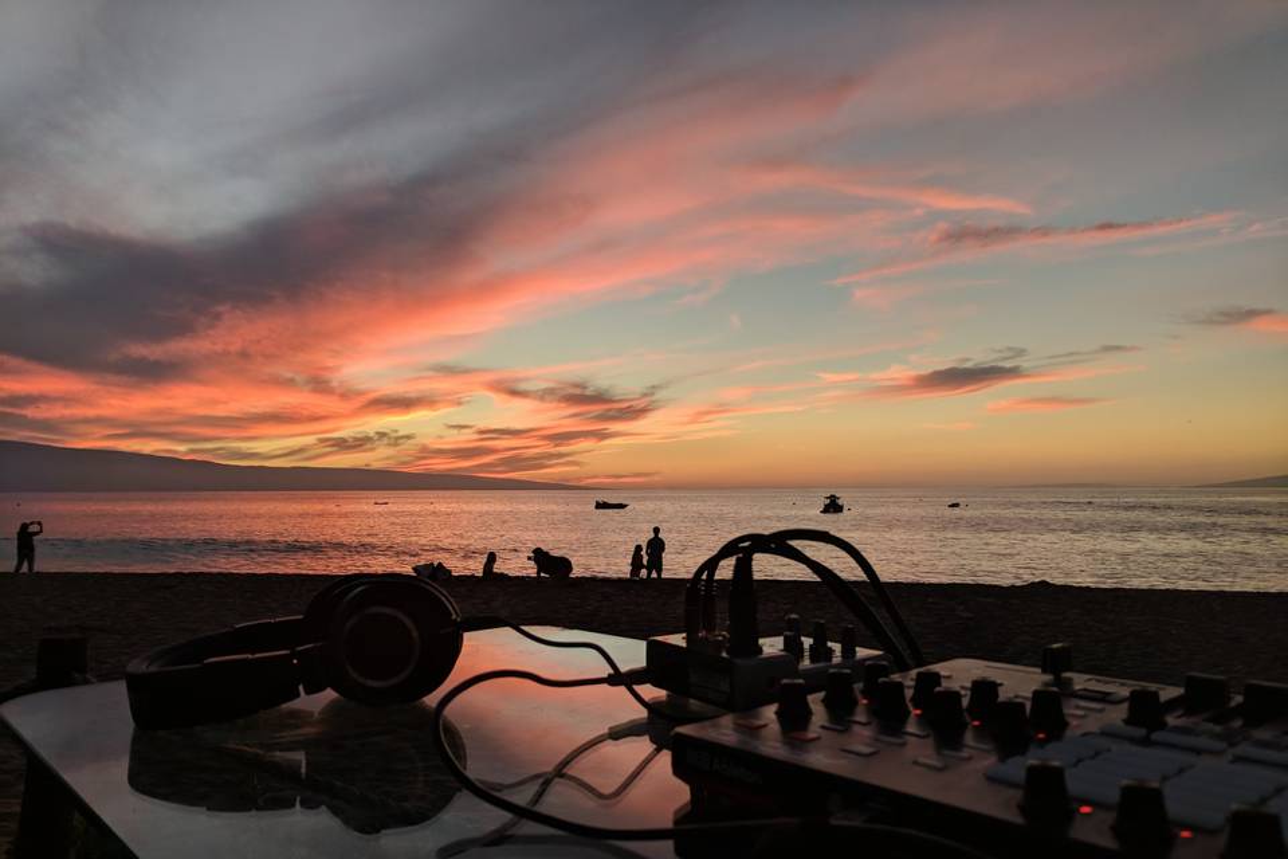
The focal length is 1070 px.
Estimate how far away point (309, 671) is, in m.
0.59
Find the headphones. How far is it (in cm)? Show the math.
Position in the image: (305, 654)
Edge pixels: (130, 694), (460, 622)
Apparent size = sqrt((460 - 130)^2 + (694 - 622)^2) = 338 px
Physical size: about 18.5 cm
Depth = focal length * physical size / apparent size = 1070 * 18.5 / 338 = 58.6 cm
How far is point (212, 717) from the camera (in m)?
0.55
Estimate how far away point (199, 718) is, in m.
0.55
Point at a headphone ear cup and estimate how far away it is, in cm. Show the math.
Position in the image: (391, 639)
Edge pixels: (326, 670), (458, 610)
Apparent size = sqrt((458 - 326)^2 + (670 - 610)^2) = 145 px
Physical size: about 8.0 cm
Depth = focal length * physical size / apparent size = 1070 * 8.0 / 145 = 59.0 cm
